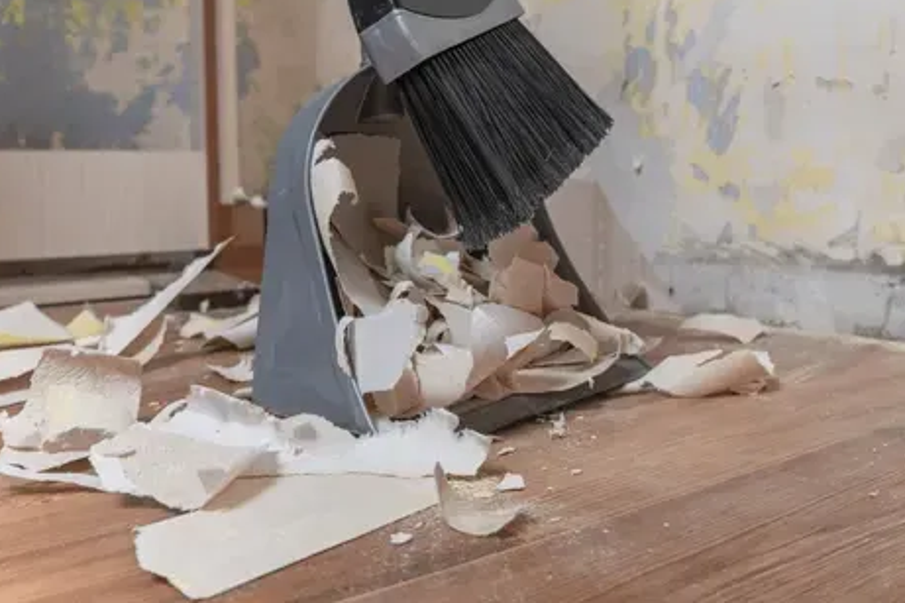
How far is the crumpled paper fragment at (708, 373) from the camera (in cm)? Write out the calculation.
Opposite edges: (621, 389), (777, 377)
True size ≈ 12.7 cm
Apparent size = √((777 - 621)² + (389 - 377)²) = 156 px
Focal length ≈ 980 px
Distance from the camera = focal length × true size / apparent size = 980 × 12.7 / 156 = 79.8 cm
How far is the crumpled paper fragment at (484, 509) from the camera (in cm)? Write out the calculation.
Opposite edges: (433, 469), (523, 513)
True size ≈ 5.3 cm
Apparent size = √((523 - 433)² + (513 - 469)²) = 100 px
Distance from the camera = focal length × true size / apparent size = 980 × 5.3 / 100 = 51.9 cm
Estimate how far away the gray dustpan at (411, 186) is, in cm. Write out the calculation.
Opposite edges: (252, 366), (647, 366)
True size ≈ 27.8 cm
Apparent size = 647 - 252 = 395 px
Distance from the camera = focal length × true size / apparent size = 980 × 27.8 / 395 = 69.0 cm
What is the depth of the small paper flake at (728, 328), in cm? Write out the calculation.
Opposite edges: (683, 320), (763, 334)
True size ≈ 8.6 cm
Apparent size = √((763 - 683)² + (334 - 320)²) = 81 px
Distance from the camera = focal length × true size / apparent size = 980 × 8.6 / 81 = 104.0 cm
